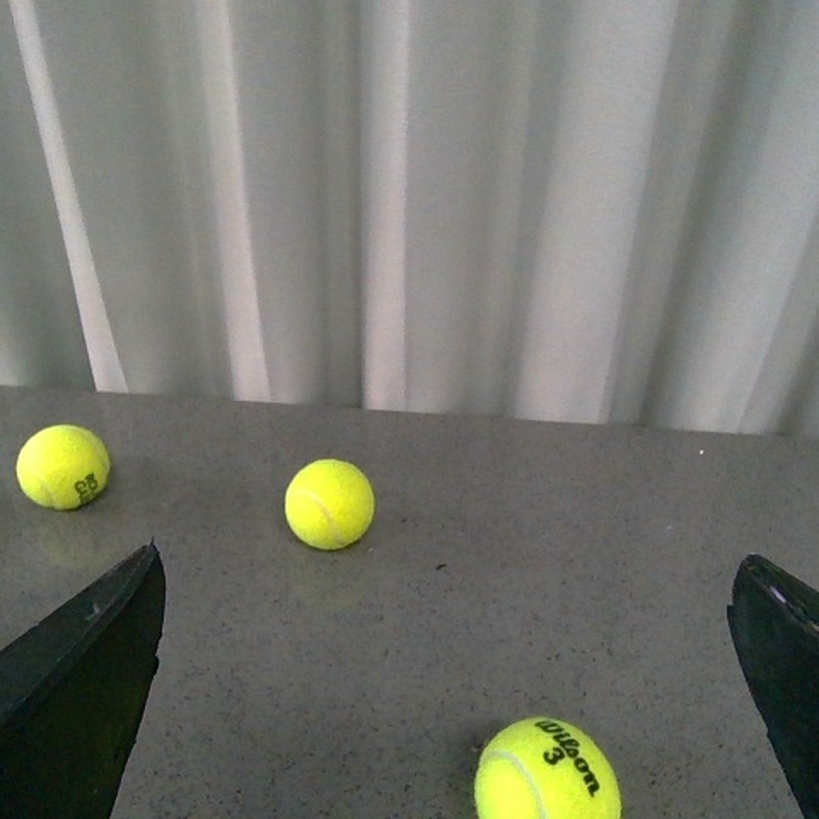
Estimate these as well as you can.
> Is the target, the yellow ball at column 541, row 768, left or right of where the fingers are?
right
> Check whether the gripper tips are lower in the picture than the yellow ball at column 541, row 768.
no
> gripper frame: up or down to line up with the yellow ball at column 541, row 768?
down
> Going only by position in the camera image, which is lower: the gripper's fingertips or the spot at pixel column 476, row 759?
the spot at pixel column 476, row 759
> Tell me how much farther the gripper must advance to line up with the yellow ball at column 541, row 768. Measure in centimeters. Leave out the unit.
10.8
